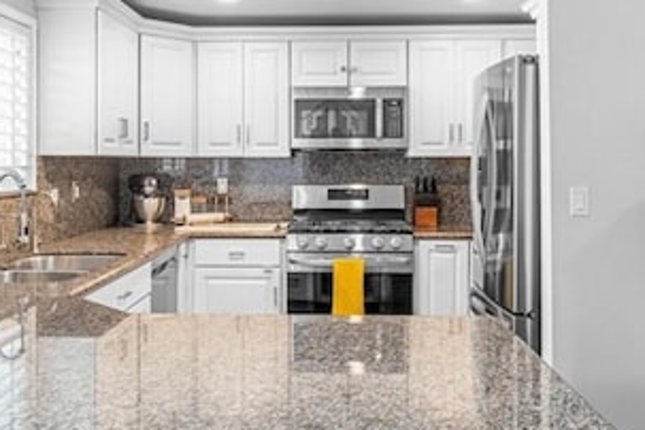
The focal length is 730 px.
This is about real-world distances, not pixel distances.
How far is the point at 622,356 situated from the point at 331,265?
1.86 meters

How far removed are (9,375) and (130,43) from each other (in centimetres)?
309

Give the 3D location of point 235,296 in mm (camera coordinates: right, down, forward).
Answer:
(-528, 487, 4429)

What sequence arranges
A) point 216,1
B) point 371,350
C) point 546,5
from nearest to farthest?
1. point 371,350
2. point 546,5
3. point 216,1

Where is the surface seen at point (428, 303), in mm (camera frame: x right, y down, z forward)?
(637, 523, 4439)

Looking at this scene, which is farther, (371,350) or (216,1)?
(216,1)

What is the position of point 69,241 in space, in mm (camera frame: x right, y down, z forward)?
(-1362, 138, 3914)

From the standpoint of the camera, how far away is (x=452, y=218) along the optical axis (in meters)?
5.03

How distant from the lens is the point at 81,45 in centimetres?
363

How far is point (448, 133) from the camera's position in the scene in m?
4.66

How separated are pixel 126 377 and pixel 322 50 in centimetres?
357

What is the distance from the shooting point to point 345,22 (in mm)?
4787

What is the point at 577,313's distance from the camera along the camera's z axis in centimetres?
298

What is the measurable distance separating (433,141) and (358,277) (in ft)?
3.60

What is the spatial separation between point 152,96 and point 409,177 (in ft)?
5.95

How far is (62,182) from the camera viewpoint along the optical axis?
3.96 m

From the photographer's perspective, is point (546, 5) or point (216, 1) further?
point (216, 1)

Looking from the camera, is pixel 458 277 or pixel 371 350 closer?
pixel 371 350

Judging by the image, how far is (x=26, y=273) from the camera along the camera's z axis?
307cm

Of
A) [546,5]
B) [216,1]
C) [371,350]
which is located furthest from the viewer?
[216,1]

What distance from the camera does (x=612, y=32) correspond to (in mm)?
2908

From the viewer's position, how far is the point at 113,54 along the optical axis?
3873 mm

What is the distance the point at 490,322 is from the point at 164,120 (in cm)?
310
